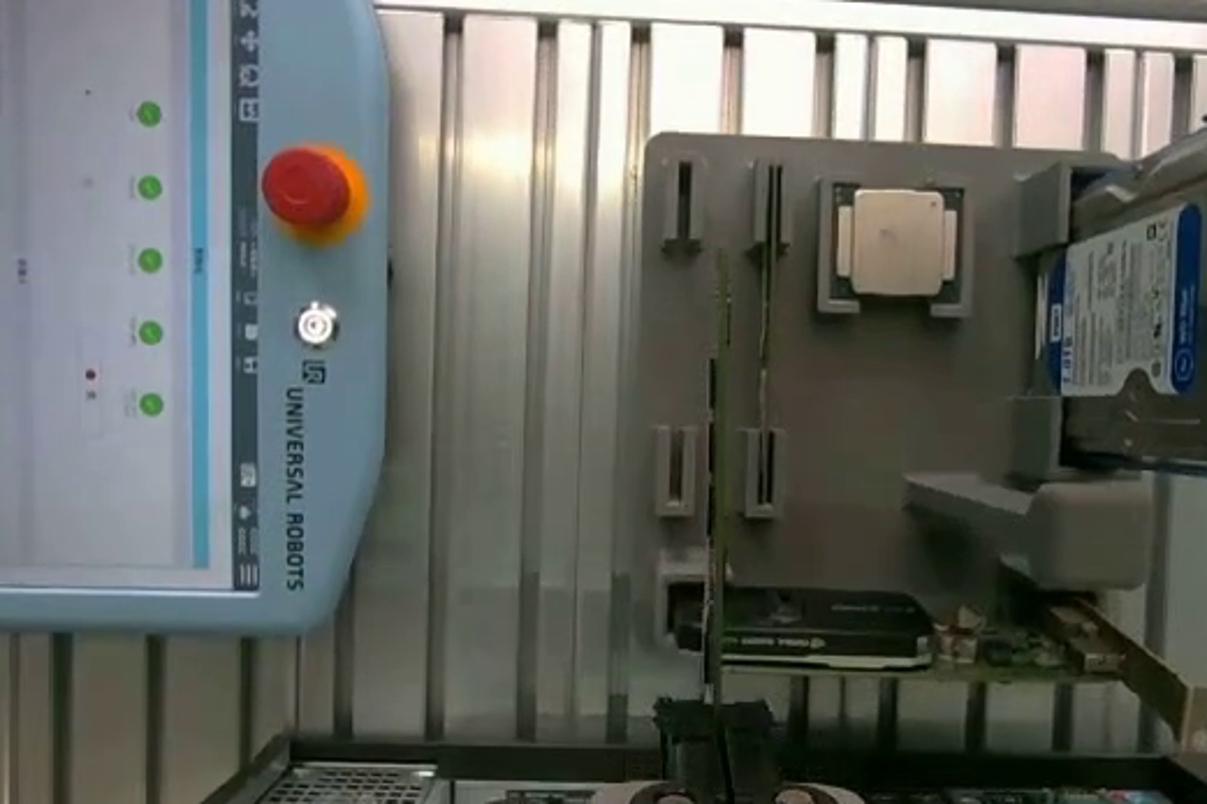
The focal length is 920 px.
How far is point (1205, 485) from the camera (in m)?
0.406
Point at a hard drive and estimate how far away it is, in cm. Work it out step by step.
Pixel: (1191, 318)
Endpoints: (1185, 465), (1201, 130)
Span in the image = sqrt((1201 - 1185)^2 + (465 - 130)^2) = 335 px
Physical span: about 10.3 cm
Depth = focal length * physical span / span in the image = 920 * 10.3 / 335 = 28.3 cm
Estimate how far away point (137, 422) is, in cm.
35.7
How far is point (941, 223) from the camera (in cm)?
37.6
